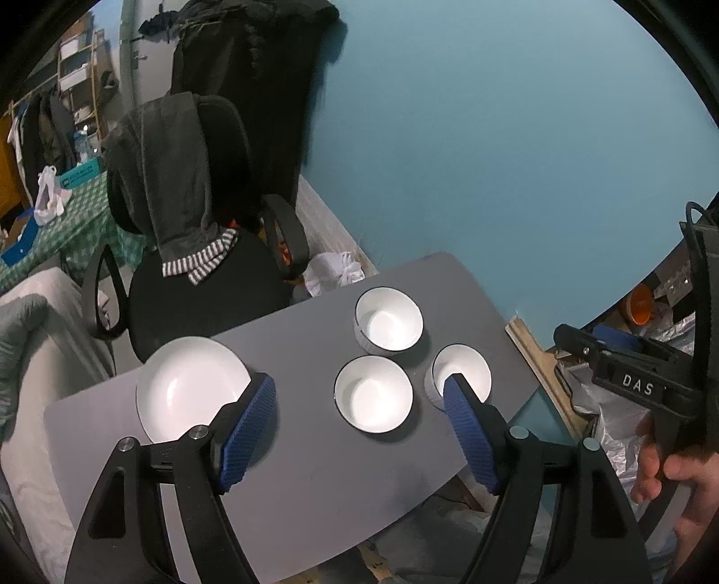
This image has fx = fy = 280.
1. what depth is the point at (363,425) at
35.5 centimeters
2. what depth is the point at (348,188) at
83.6 centimeters
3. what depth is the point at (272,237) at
74.3 centimeters
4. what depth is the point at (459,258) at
58.9 centimeters
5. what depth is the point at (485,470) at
6.6 centimeters
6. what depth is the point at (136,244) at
98.6 centimeters
